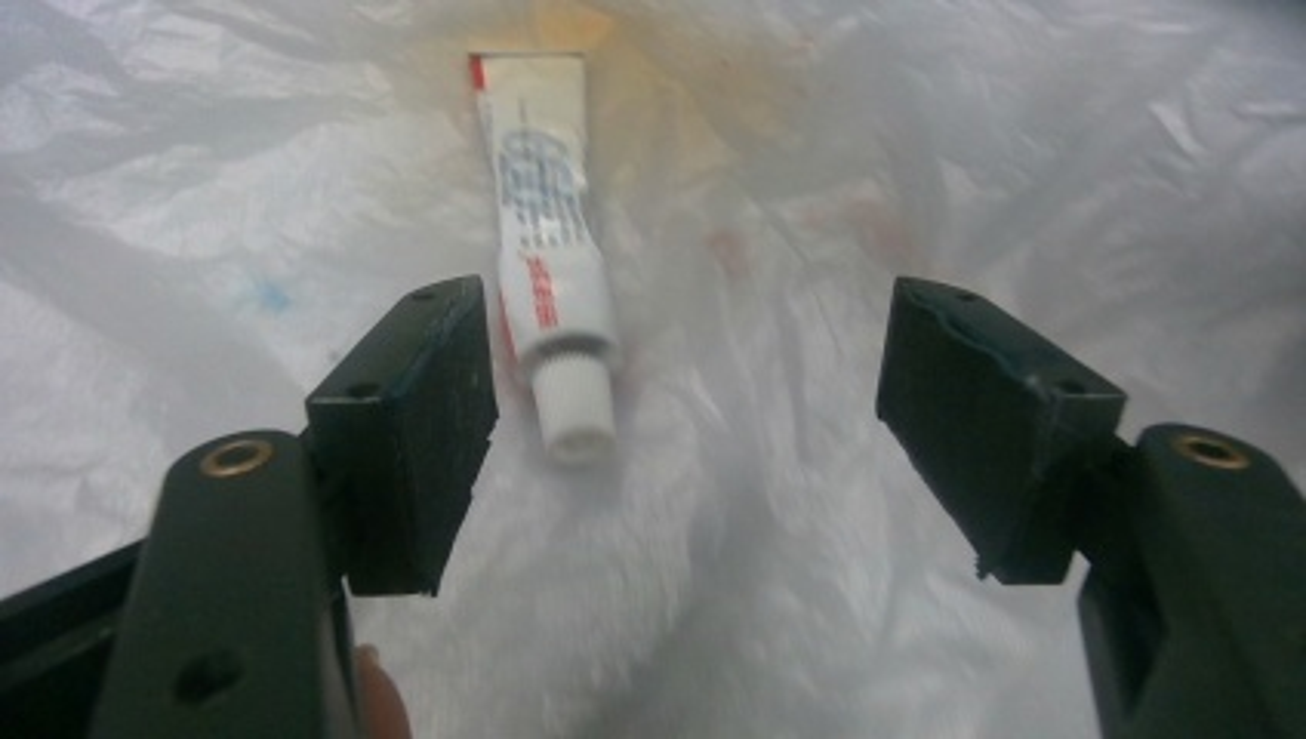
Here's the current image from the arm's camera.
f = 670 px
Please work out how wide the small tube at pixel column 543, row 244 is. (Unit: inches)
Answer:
0.9in
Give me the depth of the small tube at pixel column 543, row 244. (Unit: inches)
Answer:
5.7in
